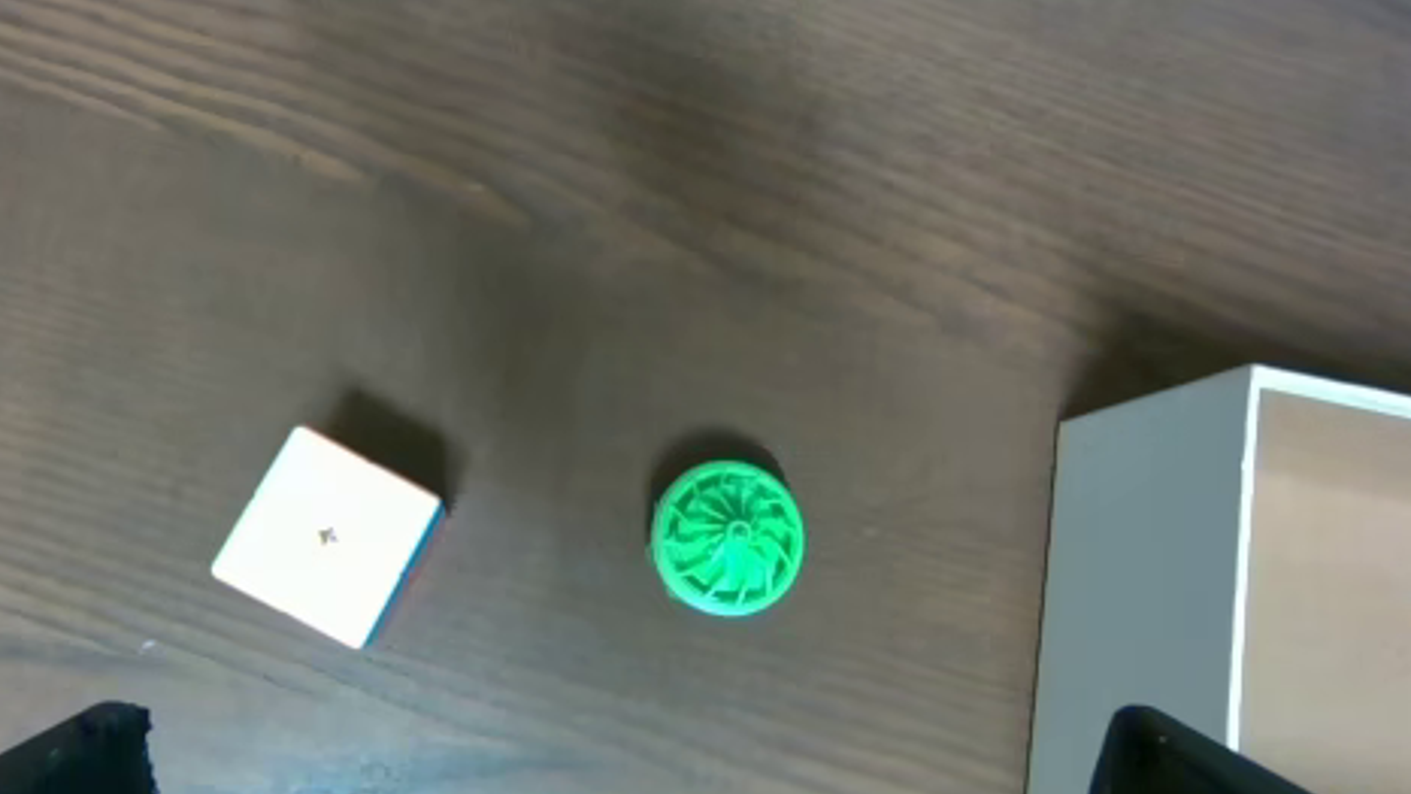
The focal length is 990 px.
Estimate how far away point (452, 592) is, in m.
0.341
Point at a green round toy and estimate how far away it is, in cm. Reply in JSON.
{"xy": [728, 528], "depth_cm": 32.9}
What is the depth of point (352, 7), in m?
0.377
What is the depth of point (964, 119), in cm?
40.0
